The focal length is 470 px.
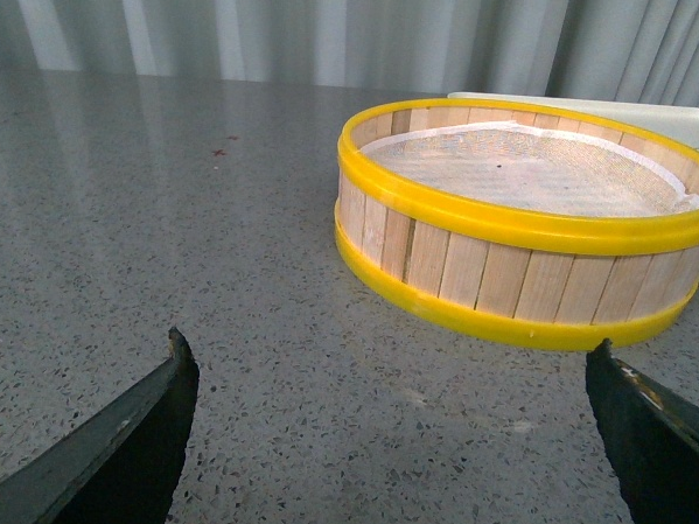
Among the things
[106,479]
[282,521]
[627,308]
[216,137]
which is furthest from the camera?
[216,137]

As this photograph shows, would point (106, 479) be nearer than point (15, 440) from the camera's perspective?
Yes

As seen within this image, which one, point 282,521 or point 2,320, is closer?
point 282,521

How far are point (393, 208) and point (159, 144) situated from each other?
325mm

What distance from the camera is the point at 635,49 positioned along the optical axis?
26.46 inches

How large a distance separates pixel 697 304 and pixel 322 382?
8.59 inches

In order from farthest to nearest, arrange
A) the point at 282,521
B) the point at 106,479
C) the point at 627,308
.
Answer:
the point at 627,308, the point at 282,521, the point at 106,479

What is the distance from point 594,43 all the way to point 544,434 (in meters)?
0.695

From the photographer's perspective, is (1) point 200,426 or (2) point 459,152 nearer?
(1) point 200,426

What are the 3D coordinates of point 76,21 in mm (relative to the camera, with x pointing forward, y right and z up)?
(716, -423, 372)

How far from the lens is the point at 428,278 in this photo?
0.223 m

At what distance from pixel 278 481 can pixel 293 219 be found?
0.199 metres

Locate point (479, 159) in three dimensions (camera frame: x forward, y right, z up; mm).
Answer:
(363, 101, 80)

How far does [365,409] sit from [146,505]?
0.114 meters

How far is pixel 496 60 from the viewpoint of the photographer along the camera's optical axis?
2.347 feet

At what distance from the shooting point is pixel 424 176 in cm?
32.6

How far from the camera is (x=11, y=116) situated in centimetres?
51.8

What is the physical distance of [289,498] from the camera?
0.490 ft

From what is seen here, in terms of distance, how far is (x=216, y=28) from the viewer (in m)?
0.699

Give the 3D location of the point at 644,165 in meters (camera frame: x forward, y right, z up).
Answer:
(0.322, 0.204, 0.067)

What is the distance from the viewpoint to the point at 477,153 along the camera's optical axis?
371 mm

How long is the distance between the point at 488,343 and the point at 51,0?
0.814 m

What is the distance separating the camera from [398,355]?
211 mm
